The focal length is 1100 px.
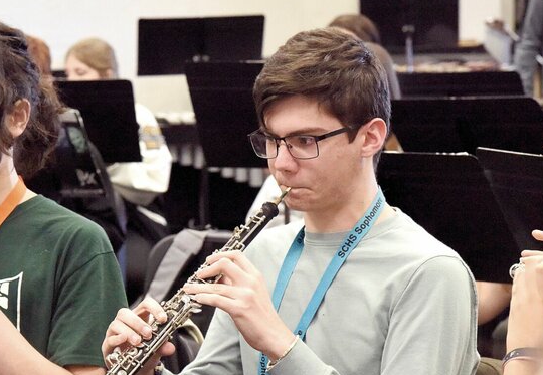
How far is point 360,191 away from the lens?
6.39 ft

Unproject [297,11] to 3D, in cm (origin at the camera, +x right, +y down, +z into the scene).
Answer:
(20, -137, 863)

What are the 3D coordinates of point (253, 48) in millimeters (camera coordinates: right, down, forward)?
(-98, -764, 6072)

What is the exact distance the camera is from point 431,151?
346 centimetres

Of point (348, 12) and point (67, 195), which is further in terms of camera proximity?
point (348, 12)

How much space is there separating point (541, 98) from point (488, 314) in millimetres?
3945

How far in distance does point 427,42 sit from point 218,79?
3437mm

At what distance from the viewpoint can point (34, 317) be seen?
203 centimetres

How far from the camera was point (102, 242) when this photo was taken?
6.85ft

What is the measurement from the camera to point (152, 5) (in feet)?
27.3

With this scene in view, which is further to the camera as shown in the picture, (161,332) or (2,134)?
(2,134)

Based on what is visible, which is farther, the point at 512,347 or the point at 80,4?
the point at 80,4

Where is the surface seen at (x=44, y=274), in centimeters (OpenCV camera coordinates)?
(-42, 16, 204)

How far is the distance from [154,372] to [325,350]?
0.29m

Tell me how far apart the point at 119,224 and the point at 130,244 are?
20.6 inches

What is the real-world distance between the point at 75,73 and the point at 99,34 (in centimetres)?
275

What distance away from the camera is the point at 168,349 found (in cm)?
178

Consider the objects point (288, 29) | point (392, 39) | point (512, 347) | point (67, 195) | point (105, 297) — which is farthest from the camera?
point (288, 29)

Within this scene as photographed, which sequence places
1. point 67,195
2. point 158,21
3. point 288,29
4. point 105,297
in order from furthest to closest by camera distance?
point 288,29
point 158,21
point 67,195
point 105,297

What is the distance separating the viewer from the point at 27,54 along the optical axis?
226 cm

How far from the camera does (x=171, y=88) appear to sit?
27.1 feet

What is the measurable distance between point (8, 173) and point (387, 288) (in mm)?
816

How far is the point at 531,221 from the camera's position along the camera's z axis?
2.41 m
